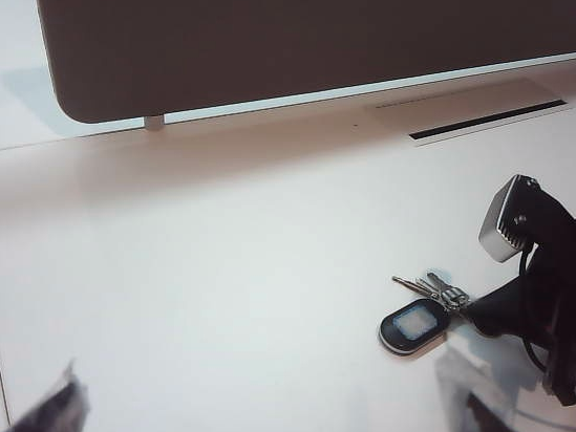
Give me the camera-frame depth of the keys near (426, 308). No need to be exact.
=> 0.42 m.
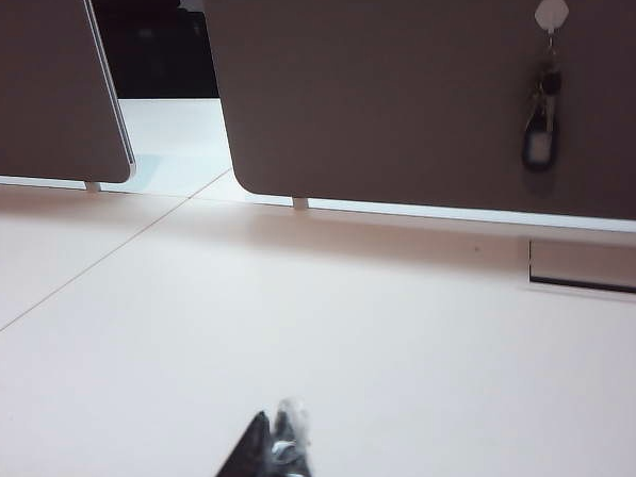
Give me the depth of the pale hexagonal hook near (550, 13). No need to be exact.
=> 0.50 m.
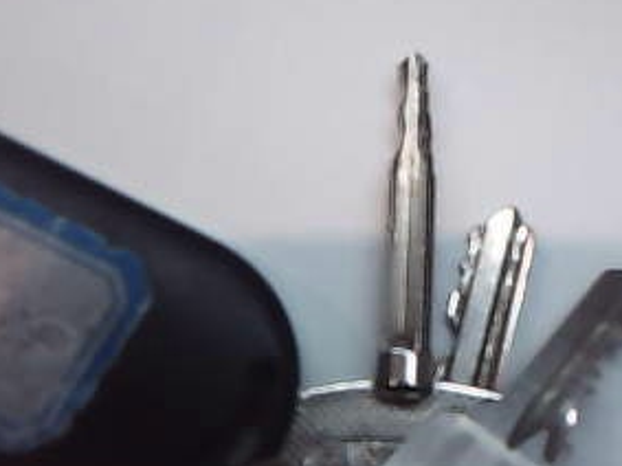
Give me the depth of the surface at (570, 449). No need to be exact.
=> 0.11 m.
